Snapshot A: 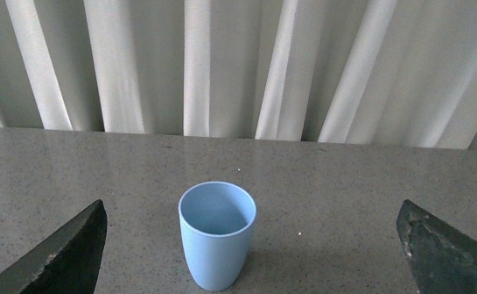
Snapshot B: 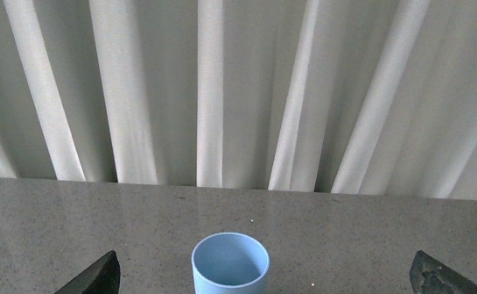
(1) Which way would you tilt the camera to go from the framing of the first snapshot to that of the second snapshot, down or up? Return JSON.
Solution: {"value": "up"}
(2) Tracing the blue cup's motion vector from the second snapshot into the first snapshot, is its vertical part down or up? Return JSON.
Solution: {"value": "up"}
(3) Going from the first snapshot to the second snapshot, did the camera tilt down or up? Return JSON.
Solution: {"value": "up"}
